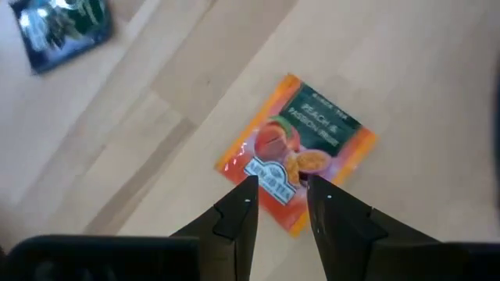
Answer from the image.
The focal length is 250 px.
<question>Gripper aimed at the orange tea sachet at pixel x=297, y=152, within 1 inch?</question>
<answer>yes</answer>
<question>Where along the depth axis is the orange tea sachet at pixel x=297, y=152, counting from the camera? Measure in inches. Tell me briefly.</question>
<answer>The distance from the camera to the orange tea sachet at pixel x=297, y=152 is 5.7 inches.</answer>
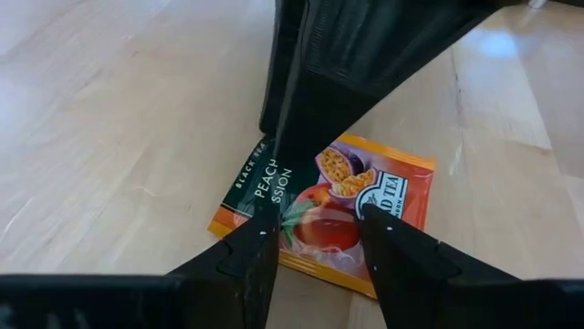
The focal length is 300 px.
<question>Gripper aimed at the dark green label at pixel x=248, y=186, within 0.64 inches?</question>
<answer>no</answer>
<question>Where along the depth axis is the dark green label at pixel x=248, y=186, counting from the camera? Measure in inches. Tell me briefly.</question>
<answer>The distance from the camera to the dark green label at pixel x=248, y=186 is 4.4 inches.</answer>
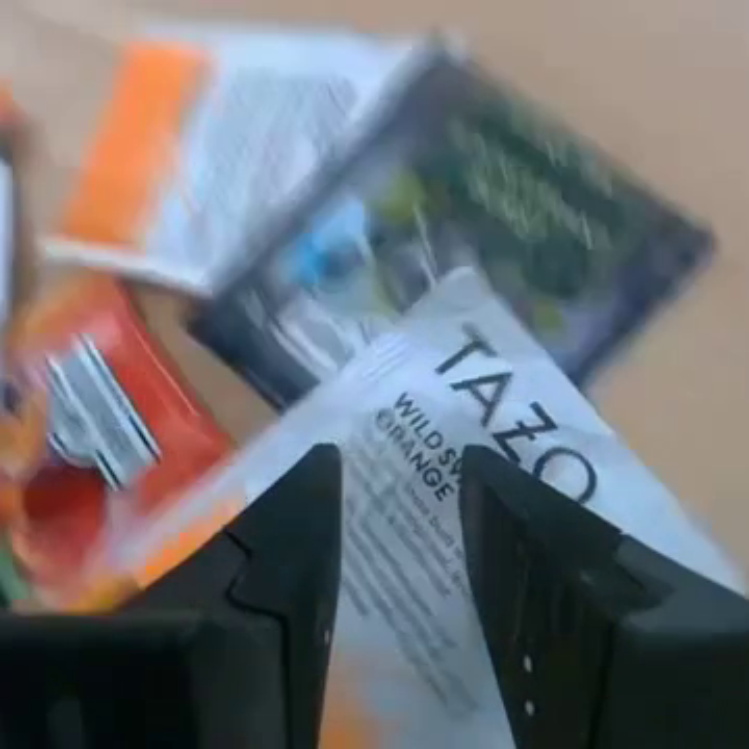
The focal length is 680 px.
<question>Where along the depth axis is the white sachet at pixel x=433, y=456, counting from the camera? Measure in inches. Tell me briefly.</question>
<answer>The distance from the camera to the white sachet at pixel x=433, y=456 is 4.7 inches.</answer>
